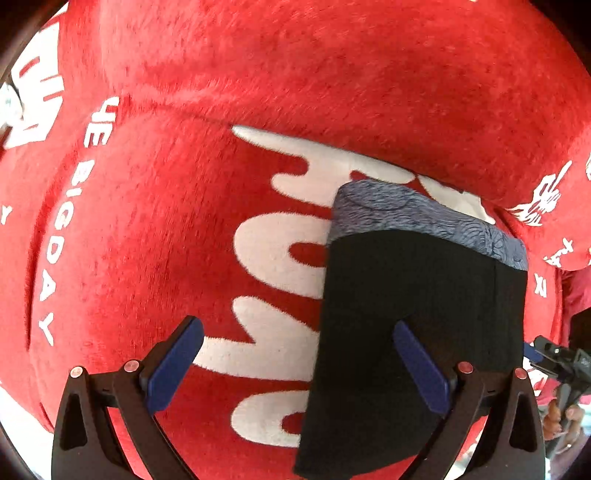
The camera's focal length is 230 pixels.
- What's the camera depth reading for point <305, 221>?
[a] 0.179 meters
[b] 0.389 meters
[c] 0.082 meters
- [a] 0.179 meters
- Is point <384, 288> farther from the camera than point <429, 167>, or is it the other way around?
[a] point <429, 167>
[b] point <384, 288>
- [a] point <429, 167>
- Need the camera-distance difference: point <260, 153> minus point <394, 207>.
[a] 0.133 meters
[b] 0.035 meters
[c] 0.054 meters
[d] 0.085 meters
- [c] 0.054 meters
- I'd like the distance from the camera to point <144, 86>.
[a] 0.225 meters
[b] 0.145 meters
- [b] 0.145 meters
